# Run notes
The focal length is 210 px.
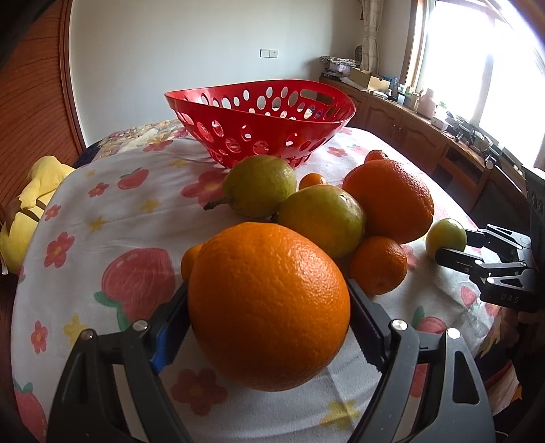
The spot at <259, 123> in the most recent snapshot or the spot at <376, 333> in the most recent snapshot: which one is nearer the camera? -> the spot at <376, 333> in the most recent snapshot
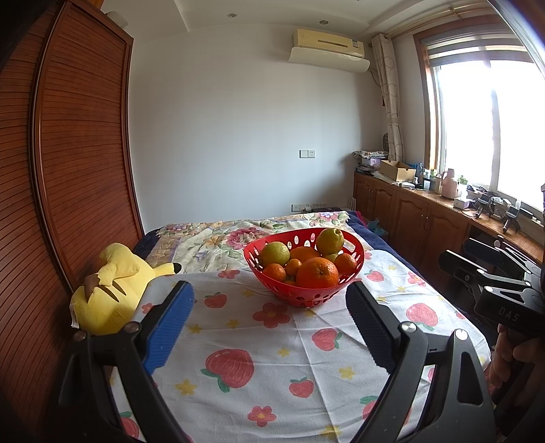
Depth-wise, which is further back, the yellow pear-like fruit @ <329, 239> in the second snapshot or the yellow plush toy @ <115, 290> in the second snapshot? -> the yellow plush toy
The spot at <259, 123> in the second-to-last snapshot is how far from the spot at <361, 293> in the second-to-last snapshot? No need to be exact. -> 144 millimeters
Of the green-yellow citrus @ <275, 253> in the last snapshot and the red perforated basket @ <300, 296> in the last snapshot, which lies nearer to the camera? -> the red perforated basket
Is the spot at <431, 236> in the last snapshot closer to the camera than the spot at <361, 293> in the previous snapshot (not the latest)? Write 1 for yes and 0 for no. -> 0
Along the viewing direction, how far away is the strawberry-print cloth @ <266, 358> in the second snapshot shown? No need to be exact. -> 282 millimeters
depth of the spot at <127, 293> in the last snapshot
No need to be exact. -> 541 millimeters
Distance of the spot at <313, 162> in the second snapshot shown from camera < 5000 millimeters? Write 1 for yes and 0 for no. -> 1
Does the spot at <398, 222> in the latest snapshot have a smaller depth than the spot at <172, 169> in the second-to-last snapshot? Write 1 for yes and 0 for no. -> 0
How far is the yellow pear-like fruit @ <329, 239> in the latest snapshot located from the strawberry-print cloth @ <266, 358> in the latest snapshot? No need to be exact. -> 268 millimeters
